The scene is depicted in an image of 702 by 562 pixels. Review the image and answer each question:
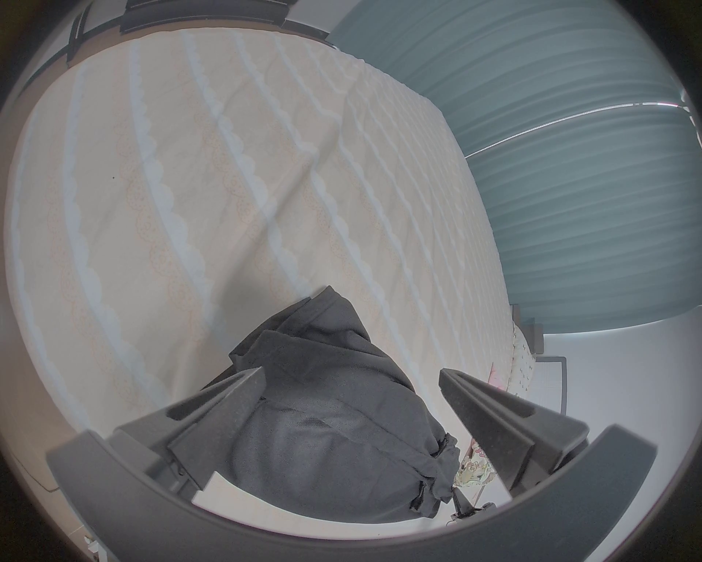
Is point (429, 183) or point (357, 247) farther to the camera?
point (429, 183)

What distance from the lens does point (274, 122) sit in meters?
0.17

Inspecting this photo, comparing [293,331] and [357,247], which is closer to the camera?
[293,331]

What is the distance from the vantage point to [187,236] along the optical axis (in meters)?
0.11

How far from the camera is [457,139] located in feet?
3.42

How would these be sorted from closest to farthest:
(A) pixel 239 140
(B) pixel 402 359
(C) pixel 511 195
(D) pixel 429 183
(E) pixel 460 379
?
(E) pixel 460 379 → (A) pixel 239 140 → (B) pixel 402 359 → (D) pixel 429 183 → (C) pixel 511 195

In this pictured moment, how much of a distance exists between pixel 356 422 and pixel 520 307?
2.03 m

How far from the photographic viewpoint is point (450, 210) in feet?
1.50

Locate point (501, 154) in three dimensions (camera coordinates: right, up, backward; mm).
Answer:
(1025, 857, -920)

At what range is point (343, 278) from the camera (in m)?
0.20

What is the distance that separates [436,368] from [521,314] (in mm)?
1871

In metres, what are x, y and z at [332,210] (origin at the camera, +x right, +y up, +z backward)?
(-0.020, 0.078, -0.207)

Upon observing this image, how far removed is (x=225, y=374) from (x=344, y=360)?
10.2 centimetres

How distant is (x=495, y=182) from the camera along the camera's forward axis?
1.05 meters

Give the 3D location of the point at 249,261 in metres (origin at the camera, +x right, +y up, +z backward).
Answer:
(-0.082, 0.015, -0.143)

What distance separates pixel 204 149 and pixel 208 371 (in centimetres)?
18.6

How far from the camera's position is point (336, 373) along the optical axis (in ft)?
0.53

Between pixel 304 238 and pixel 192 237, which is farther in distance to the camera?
pixel 304 238

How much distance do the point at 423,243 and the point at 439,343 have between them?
188mm

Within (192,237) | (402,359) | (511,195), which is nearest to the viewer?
(192,237)

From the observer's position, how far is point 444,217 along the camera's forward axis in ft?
1.36

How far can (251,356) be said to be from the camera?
0.13 meters

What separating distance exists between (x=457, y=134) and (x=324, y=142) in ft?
4.69
